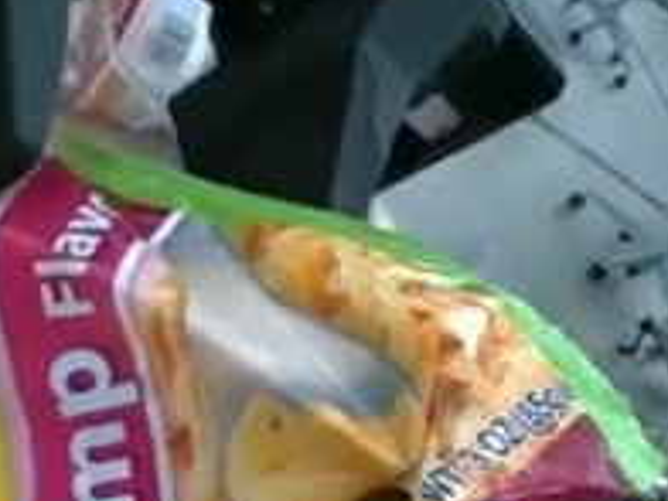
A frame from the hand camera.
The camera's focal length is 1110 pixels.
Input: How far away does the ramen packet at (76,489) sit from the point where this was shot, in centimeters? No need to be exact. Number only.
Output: 11
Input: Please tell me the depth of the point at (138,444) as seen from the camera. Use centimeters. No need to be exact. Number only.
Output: 11
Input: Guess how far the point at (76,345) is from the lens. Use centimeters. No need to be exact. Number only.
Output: 11
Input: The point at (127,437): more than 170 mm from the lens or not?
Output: No
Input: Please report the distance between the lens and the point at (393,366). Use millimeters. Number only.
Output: 114
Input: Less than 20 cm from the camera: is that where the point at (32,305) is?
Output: Yes
